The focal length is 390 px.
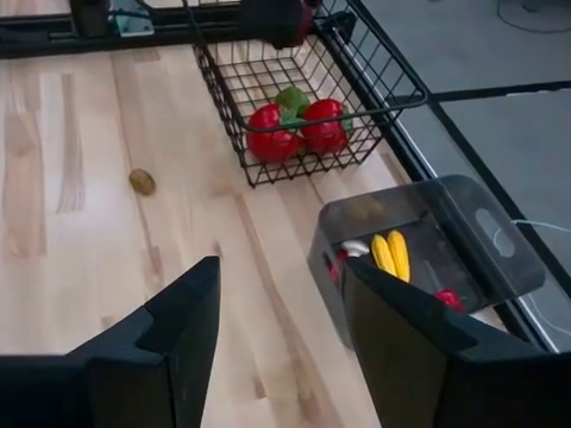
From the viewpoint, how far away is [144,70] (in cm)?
55.2

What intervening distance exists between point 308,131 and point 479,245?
231 mm

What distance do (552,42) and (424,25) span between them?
85.4 cm

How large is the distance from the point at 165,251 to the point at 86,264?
81 millimetres

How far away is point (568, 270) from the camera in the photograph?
1.595 metres

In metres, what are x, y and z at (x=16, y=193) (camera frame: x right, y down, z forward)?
(-0.300, -0.023, 0.407)

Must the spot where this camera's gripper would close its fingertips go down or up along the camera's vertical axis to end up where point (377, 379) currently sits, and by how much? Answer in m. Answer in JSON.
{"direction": "down", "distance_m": 0.018}

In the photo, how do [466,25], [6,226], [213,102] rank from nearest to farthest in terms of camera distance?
[6,226] → [213,102] → [466,25]

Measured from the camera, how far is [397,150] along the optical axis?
0.548m

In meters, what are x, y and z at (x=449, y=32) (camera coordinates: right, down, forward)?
(0.984, -1.099, 2.416)

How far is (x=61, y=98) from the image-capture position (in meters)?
0.494

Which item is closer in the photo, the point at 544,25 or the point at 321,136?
the point at 321,136

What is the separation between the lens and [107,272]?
0.381 meters

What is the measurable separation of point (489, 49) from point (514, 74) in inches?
9.01

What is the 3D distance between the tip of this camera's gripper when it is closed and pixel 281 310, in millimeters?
298

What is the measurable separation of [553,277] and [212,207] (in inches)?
62.64

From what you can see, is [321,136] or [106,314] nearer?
[106,314]

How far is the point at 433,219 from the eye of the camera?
49.0cm

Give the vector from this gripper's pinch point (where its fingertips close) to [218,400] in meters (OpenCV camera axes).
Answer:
(-0.062, 0.147, 0.230)

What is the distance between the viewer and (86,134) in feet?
1.539

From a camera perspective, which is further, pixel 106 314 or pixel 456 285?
pixel 456 285

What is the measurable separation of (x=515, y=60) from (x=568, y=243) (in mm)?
1249

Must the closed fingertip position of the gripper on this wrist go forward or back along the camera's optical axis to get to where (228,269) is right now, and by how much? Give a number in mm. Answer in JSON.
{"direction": "forward", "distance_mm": 300}

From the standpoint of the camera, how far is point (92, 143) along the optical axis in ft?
1.522

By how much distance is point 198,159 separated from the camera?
481 millimetres

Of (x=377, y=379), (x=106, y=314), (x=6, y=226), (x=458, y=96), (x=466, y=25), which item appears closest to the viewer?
(x=377, y=379)

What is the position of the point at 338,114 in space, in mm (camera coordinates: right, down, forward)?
(63, -121, 478)
